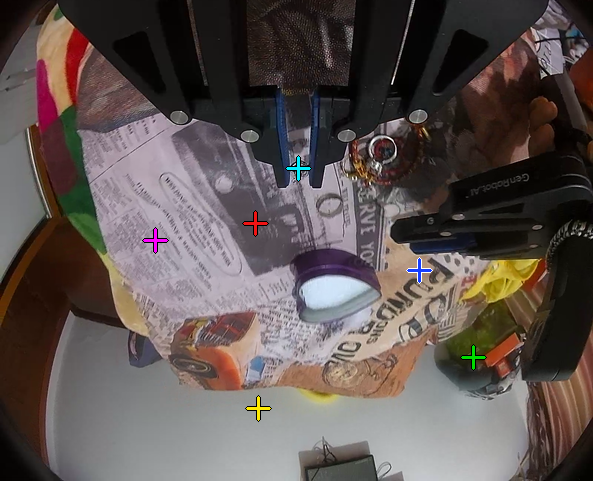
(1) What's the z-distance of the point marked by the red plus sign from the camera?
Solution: 190 mm
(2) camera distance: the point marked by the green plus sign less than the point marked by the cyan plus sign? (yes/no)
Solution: no
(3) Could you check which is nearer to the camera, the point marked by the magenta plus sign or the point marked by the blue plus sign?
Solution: the point marked by the magenta plus sign
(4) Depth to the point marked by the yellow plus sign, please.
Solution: 1046 mm
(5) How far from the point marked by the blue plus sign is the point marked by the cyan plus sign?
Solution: 187 mm
